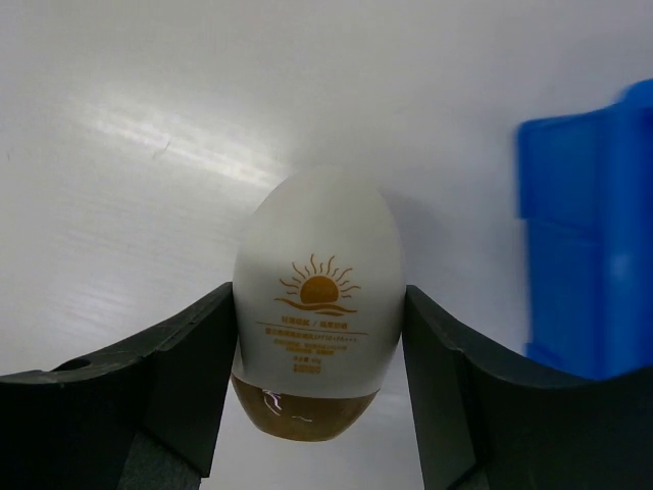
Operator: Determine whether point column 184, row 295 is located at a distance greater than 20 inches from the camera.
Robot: Nope
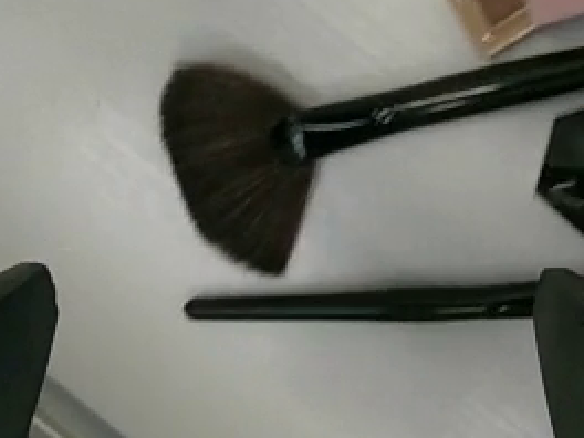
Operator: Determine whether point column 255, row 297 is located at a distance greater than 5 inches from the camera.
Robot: Yep
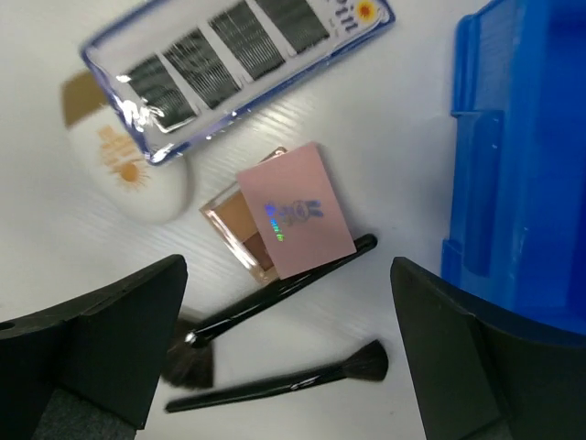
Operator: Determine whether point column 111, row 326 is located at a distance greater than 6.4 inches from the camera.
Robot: Nope
